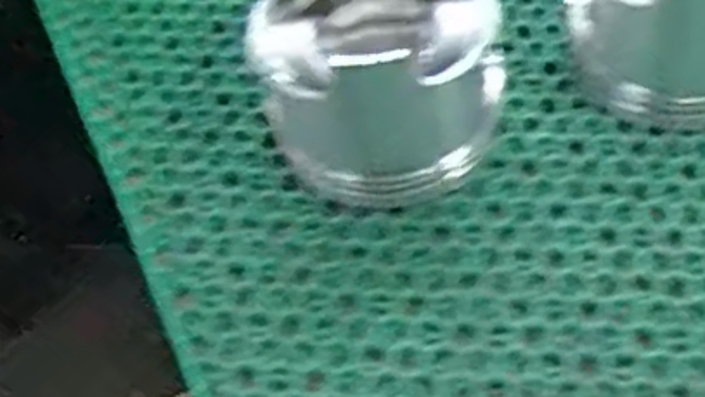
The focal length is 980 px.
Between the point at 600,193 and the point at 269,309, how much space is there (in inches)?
5.04

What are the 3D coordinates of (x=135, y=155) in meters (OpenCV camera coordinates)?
(-0.084, -0.017, 0.401)

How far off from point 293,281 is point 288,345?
26 millimetres

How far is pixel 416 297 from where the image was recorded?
1.140ft

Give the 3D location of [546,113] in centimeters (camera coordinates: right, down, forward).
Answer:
(7.7, -3.4, 38.4)

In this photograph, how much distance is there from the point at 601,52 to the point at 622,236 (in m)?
0.075

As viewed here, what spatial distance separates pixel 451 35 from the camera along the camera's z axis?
13.66 inches

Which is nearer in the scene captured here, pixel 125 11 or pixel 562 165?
pixel 562 165

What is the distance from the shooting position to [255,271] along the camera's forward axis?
362 millimetres

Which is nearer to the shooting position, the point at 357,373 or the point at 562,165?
the point at 357,373

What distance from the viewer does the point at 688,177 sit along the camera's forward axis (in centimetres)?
35.5

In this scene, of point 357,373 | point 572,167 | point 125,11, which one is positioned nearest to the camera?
point 357,373

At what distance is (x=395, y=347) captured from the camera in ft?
1.101

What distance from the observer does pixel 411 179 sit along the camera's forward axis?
36.8cm

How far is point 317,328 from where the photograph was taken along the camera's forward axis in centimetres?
34.4

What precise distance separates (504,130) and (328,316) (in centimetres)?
10.3

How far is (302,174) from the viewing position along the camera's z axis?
15.26 inches

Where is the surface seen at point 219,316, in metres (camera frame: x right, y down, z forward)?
(-0.046, 0.042, 0.352)

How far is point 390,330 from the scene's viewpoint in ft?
1.116

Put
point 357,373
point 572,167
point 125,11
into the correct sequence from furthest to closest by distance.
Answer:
1. point 125,11
2. point 572,167
3. point 357,373

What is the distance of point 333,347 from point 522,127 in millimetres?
116

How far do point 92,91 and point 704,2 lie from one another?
0.824 feet
